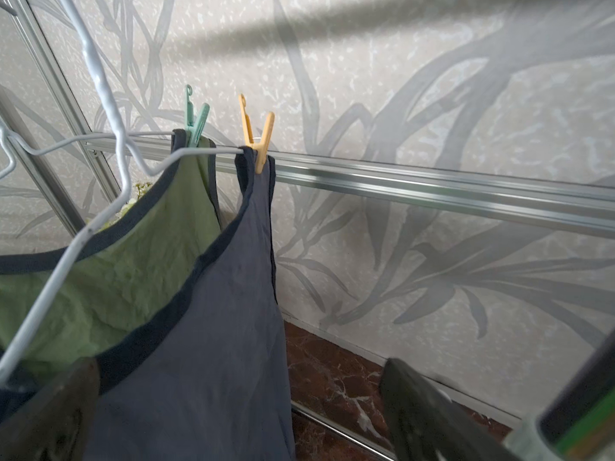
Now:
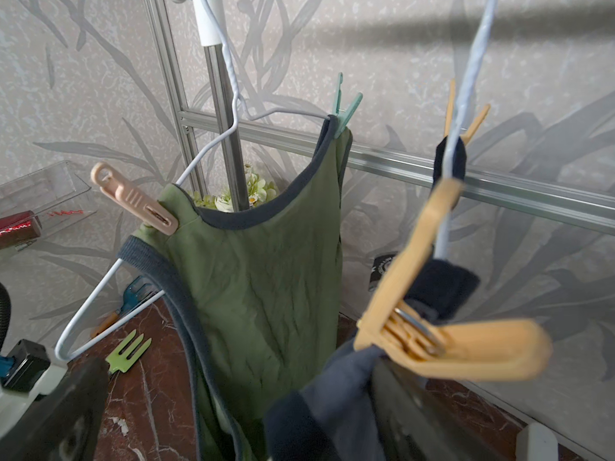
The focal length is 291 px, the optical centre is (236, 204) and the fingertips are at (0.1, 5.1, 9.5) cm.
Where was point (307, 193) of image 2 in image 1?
[159, 212]
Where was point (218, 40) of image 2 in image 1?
out of view
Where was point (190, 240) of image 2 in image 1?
out of view
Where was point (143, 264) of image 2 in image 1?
out of view
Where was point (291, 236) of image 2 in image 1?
[149, 258]
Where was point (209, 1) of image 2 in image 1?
out of view
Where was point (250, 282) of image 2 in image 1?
[96, 316]
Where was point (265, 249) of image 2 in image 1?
[113, 278]
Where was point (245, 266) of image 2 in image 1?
[81, 303]
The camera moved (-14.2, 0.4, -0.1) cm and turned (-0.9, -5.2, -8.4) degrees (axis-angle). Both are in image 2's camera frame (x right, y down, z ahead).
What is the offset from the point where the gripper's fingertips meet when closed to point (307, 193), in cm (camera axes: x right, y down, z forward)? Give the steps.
Same point in image 1: (159, 212)
Lens distortion: small
Corrected for the turn = (159, 212) rotated by (0.9, 5.2, 8.4) degrees = (187, 198)
Disparity in x = 187 − 307 = -120 px
Pixels from centre = 187 − 236 = -49 px
Depth = (focal length × move right − pixels from centre × move ahead) / disparity = (291 × (-14.2) − (-49) × (-0.1)) / (-120) = (-4132.2 − 4.9) / (-120) = -4137.1 / (-120) = 34.5 cm
Right of the camera = (x − centre x) × depth / focal length = (307 − 236) × 34.5 / 291 = 8.4 cm
Down from the camera = (y − centre y) × depth / focal length = (193 − 204) × 34.5 / 291 = -1.3 cm
Offset = (right, down, depth) − fingertips = (8.4, -1.3, 34.5) − (0.1, 5.1, 9.5) = (8.3, -6.4, 25.0) cm
Between the fingers? no
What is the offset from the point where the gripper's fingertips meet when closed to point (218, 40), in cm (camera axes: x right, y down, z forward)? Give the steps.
Same point in image 1: out of view, so can't triangulate
Depth ≈ 23.1 cm
Right of the camera ≈ -1.4 cm
Down from the camera ≈ -12.2 cm
Offset = (right, down, depth) − fingertips = (-1.4, -12.2, 23.1) − (0.1, 5.1, 9.5) = (-1.5, -17.3, 13.6) cm
Between the fingers? no
